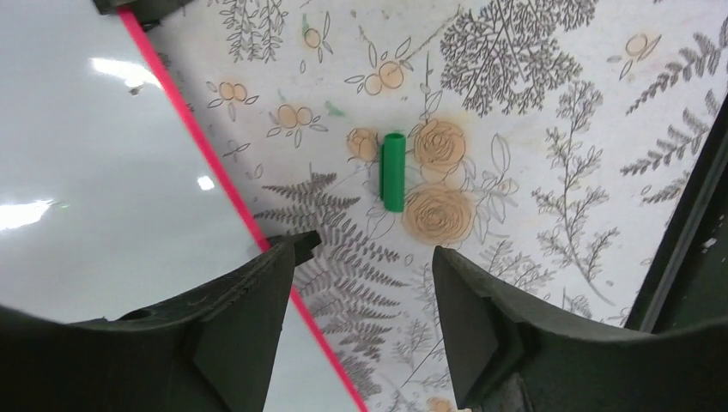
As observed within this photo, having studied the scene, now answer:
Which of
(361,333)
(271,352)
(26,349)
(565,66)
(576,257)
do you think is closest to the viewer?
(26,349)

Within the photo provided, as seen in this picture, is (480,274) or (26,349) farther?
(480,274)

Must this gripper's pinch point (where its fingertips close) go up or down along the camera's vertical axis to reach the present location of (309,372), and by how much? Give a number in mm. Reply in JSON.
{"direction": "down", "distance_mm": 93}

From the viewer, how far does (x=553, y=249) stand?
20.3cm

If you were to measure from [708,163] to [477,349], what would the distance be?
15.6 cm

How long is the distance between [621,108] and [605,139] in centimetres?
1.4

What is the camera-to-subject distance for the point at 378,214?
0.218 m

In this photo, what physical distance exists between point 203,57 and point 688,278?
0.922ft

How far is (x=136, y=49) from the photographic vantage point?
163 mm

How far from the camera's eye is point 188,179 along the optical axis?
19.1cm

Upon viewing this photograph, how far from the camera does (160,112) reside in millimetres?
175

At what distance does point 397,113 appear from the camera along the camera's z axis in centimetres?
18.6

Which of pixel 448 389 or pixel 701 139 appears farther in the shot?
pixel 448 389

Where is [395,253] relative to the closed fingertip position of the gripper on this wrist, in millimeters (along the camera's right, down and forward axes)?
(20, 8, 80)

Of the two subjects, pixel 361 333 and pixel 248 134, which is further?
pixel 361 333

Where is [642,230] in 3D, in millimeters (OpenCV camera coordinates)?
(141, 10, 186)

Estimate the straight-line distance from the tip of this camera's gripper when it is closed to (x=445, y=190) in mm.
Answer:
74

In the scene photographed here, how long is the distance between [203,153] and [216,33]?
0.062 metres

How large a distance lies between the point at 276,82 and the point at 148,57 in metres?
0.059

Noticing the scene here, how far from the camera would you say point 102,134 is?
17.3 centimetres

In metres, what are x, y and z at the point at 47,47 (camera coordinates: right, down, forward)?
(-0.133, -0.068, 0.153)

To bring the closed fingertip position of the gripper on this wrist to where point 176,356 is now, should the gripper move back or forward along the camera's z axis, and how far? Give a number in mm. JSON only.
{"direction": "back", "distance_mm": 88}

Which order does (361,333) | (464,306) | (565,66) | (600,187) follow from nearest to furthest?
(464,306), (565,66), (600,187), (361,333)

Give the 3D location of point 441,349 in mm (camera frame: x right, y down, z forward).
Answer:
(54, 99, 261)

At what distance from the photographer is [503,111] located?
0.173 meters

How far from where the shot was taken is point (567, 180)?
0.182m

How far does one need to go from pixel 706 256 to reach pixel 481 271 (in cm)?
15.1
